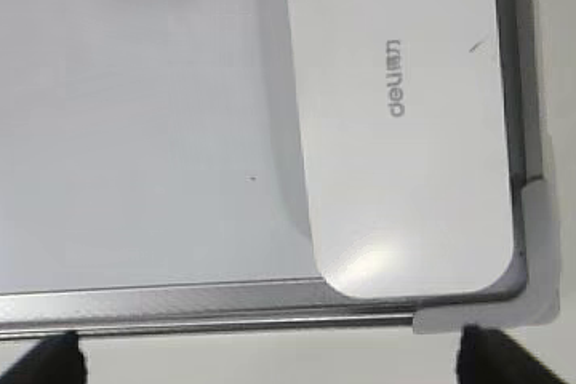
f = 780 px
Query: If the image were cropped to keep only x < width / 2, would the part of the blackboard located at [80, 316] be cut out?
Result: No.
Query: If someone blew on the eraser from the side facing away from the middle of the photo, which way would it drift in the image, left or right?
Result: Left.
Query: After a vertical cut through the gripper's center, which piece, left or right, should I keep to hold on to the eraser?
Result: Right.
